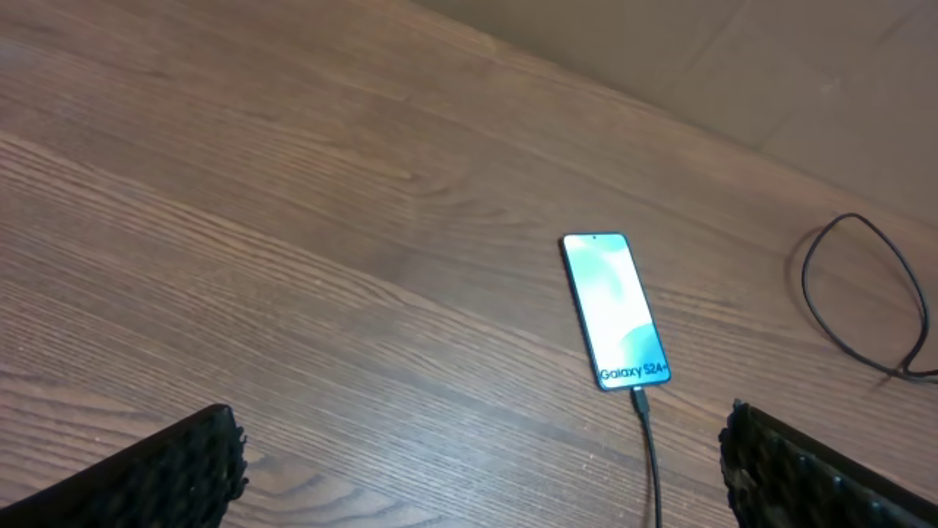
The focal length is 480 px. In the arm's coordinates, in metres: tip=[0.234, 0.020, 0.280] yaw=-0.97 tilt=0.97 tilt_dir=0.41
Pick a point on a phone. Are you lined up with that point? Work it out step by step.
Phone: pixel (616, 311)
Spot straight below the gripper: (362, 492)
Gap right in the image ~ 0.221 m
Gap up in the image ~ 0.160 m
Image right, in the arm's axes = (cos(yaw), sin(yaw)) = (cos(-0.97), sin(-0.97)) = (0.565, -0.825)
Image up, in the arm's axes = (-sin(yaw), cos(yaw)) = (0.825, 0.565)
Move = gap right * image right + gap up * image up = 0.221 * (0.565, -0.825) + 0.160 * (0.825, 0.565) = (0.257, -0.092) m
New position = tip + move = (0.234, 0.020) + (0.257, -0.092) = (0.491, -0.072) m
Distance to move = sqrt(0.257**2 + (-0.092)**2) = 0.273 m
Lined up (within 0.02 m)? 0.273 >= 0.02, so no
